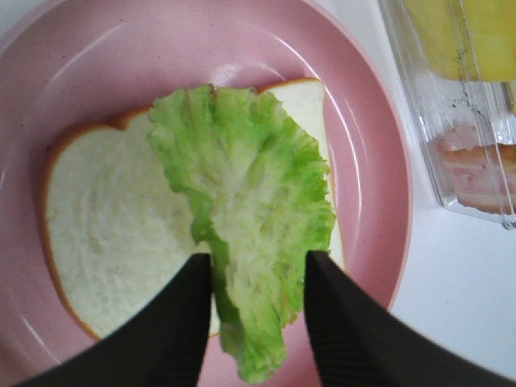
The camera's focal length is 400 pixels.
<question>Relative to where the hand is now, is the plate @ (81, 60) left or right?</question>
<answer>Left.</answer>
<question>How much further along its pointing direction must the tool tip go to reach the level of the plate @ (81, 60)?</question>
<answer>5.9 centimetres.</answer>
